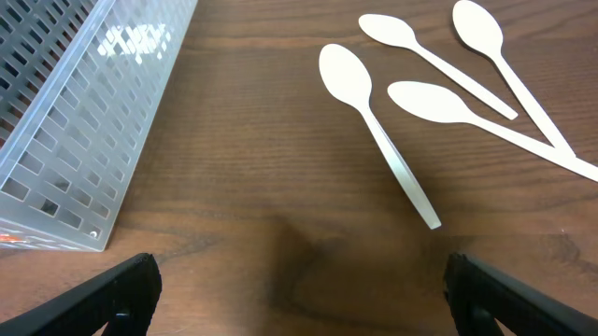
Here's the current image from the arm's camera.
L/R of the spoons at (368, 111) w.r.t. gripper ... right
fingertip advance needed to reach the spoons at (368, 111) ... 16.4cm
